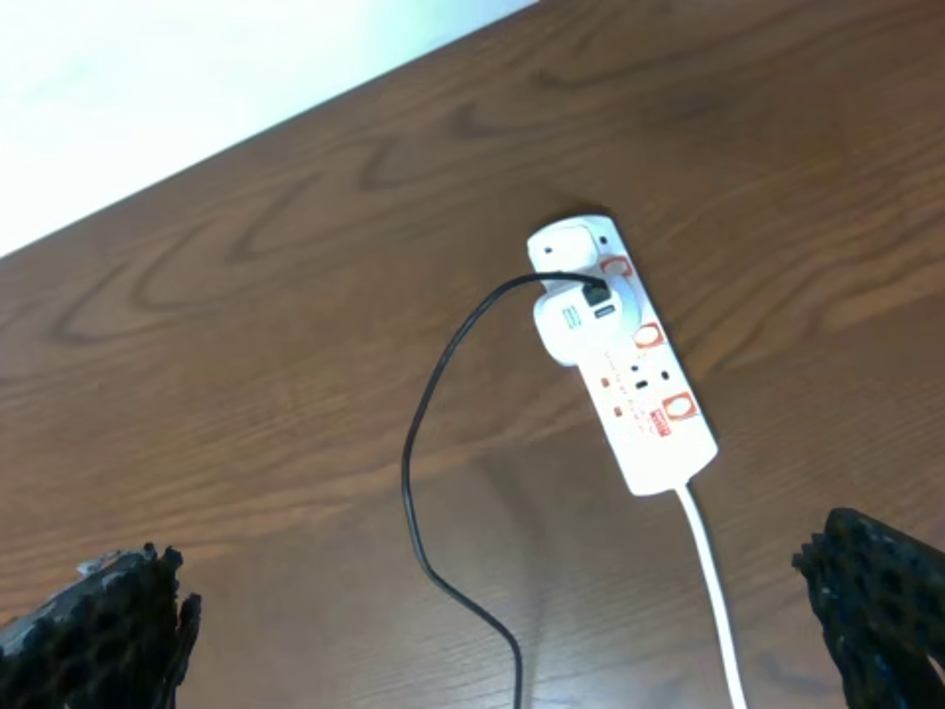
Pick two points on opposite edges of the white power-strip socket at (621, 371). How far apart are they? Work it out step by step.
Actual span: about 20.9 cm
Edge pixels: (551, 224), (677, 487)
Span in the image = sqrt((677 - 551)^2 + (487 - 224)^2) = 292 px
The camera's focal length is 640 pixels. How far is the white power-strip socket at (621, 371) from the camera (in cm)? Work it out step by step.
Distance from the camera = focal length * actual span / span in the image = 640 * 20.9 / 292 = 45.8 cm
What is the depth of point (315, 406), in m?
0.530
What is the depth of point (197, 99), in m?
0.537
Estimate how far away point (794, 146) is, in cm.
48.7
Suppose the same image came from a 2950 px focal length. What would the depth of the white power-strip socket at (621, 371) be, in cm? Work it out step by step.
Distance from the camera = focal length * actual span / span in the image = 2950 * 20.9 / 292 = 211.1 cm
